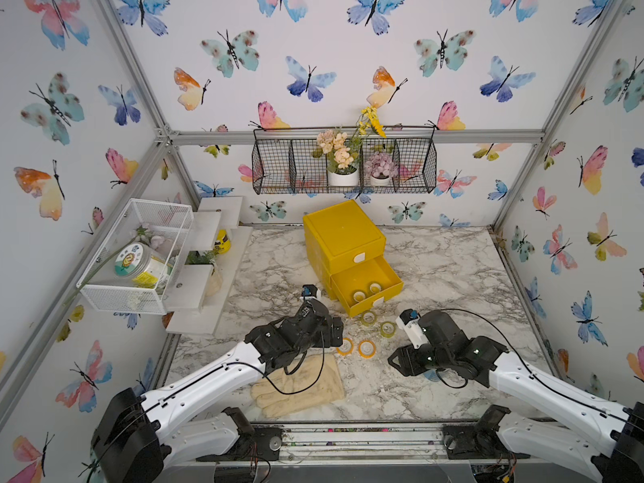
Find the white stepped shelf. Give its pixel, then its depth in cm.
(199, 297), 84.0 cm
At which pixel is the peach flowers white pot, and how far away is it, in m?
(339, 149), 0.819 m
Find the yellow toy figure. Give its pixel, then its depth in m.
(224, 244), 1.095 m
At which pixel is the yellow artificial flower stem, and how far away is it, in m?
(367, 121), 0.838 m
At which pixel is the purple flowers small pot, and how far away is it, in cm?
(380, 166), 88.7 cm
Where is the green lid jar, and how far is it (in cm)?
(135, 258), 64.3 cm
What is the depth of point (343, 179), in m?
0.941
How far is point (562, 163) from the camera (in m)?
0.926
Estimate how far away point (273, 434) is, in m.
0.765
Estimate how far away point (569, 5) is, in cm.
72.9
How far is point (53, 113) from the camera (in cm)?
62.3
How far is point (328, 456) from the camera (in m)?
0.744
